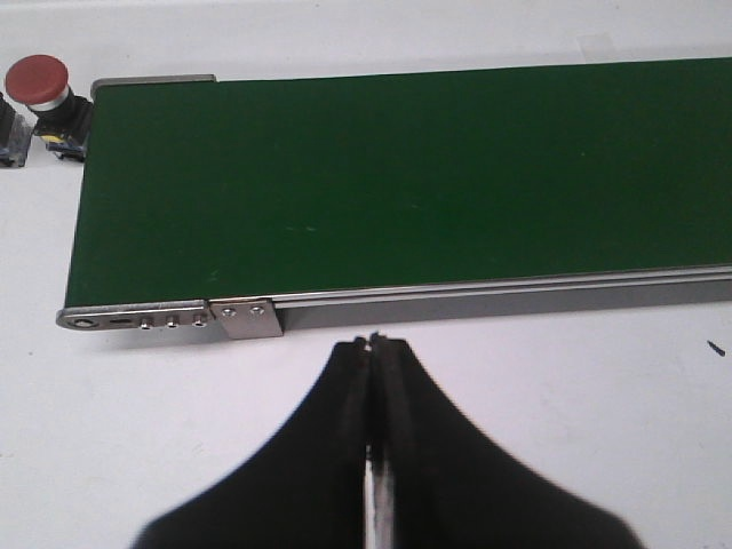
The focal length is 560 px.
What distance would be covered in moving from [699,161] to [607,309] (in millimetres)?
109

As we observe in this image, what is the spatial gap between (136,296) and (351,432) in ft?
0.828

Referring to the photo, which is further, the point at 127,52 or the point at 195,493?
the point at 127,52

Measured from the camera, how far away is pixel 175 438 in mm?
341

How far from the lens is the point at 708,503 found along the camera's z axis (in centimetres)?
33.4

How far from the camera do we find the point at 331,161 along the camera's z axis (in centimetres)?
34.4

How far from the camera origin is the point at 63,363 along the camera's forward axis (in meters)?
0.358

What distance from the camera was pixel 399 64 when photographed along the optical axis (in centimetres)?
46.5

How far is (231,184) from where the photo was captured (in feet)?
1.102

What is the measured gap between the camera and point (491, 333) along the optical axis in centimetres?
37.4

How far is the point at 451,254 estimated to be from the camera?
32.0cm

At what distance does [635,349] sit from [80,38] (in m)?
0.487

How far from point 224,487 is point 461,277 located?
261mm

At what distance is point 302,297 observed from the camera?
312 millimetres

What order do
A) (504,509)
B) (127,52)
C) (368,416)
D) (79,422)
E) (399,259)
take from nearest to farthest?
1. (504,509)
2. (368,416)
3. (399,259)
4. (79,422)
5. (127,52)

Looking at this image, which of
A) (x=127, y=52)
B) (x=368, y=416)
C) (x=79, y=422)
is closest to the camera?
(x=368, y=416)

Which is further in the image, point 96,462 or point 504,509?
point 96,462

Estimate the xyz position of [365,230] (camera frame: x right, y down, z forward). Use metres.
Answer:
(-0.001, -0.011, 0.325)

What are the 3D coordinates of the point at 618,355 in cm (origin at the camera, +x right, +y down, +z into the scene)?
(16.4, 6.9, 37.0)

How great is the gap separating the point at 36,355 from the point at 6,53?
261mm

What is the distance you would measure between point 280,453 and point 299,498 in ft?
0.042

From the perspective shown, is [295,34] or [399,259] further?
[295,34]

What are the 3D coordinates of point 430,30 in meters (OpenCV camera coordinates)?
(0.054, -0.187, 0.480)
